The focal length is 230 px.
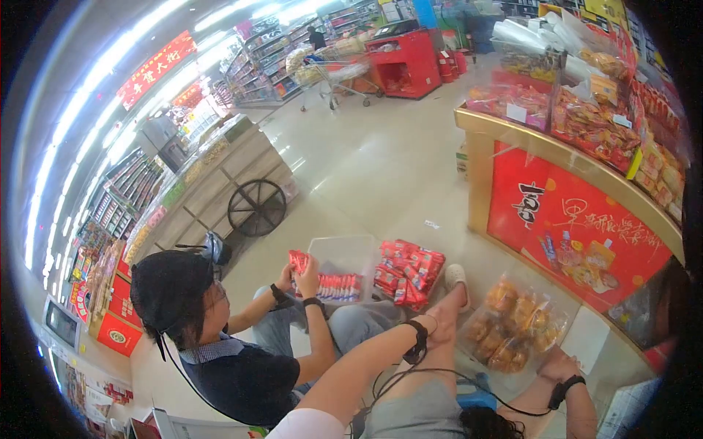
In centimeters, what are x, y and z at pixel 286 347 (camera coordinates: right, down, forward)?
(-27.9, 50.2, 75.2)

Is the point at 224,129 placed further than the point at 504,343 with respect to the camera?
Yes

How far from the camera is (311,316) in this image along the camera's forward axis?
61.6cm

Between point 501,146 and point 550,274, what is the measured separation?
2.294 ft

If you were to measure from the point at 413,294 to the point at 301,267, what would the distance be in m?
0.489

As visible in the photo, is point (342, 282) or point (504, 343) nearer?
point (504, 343)

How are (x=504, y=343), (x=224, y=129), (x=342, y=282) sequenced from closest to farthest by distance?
(x=504, y=343), (x=342, y=282), (x=224, y=129)

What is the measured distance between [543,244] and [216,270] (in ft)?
6.804

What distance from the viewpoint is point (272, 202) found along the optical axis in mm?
1675

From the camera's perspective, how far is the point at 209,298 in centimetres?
33.9

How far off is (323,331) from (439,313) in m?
0.335

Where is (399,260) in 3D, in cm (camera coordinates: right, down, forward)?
(19.4, 18.9, 102.9)

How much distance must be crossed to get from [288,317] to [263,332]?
0.144 m

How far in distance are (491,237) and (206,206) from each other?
1.809 metres

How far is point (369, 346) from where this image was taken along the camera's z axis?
1.248ft

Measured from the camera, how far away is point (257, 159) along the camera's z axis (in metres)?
1.458

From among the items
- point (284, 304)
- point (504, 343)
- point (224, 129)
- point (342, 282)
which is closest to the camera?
point (504, 343)

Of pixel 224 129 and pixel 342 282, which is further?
pixel 224 129

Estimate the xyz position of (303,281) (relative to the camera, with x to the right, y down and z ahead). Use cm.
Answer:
(-17.5, 19.8, 68.7)

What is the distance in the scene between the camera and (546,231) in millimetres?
670

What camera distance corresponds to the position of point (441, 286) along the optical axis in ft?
3.338

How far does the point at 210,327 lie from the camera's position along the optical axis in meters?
0.334

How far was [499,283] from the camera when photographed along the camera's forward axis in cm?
56.5
